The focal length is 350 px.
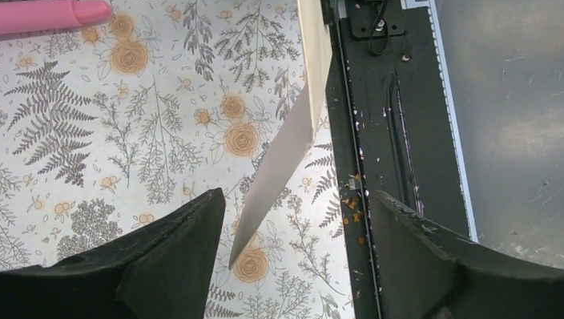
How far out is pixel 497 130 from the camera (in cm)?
42.1

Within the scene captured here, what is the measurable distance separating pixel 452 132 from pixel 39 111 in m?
0.501

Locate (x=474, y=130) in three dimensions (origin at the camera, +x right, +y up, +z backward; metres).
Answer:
(0.244, 0.037, -0.421)

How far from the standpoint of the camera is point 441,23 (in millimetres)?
436

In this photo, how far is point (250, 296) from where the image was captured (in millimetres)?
398

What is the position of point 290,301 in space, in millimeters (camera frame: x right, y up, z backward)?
(10, -164, -398)

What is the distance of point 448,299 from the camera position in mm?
69

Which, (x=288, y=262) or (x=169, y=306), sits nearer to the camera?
(x=169, y=306)

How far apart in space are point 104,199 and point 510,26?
0.557m

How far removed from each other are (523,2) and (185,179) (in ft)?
1.638

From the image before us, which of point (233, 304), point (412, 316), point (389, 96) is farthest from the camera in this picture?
point (389, 96)

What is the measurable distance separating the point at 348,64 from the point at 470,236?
259 millimetres

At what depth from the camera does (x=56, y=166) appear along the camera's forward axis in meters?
0.411

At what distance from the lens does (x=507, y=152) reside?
41.8cm

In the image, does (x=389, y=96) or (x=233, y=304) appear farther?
(x=389, y=96)

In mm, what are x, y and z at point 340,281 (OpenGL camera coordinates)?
(69, -143, -401)

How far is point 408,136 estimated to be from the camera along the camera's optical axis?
41.8 centimetres

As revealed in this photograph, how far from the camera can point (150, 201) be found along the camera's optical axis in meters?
0.408

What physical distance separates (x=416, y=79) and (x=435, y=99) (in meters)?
0.034

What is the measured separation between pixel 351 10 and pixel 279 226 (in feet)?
0.928

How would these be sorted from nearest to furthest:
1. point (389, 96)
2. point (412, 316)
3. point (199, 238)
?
point (412, 316), point (199, 238), point (389, 96)

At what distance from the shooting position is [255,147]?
0.417 meters

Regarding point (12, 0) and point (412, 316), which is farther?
point (12, 0)
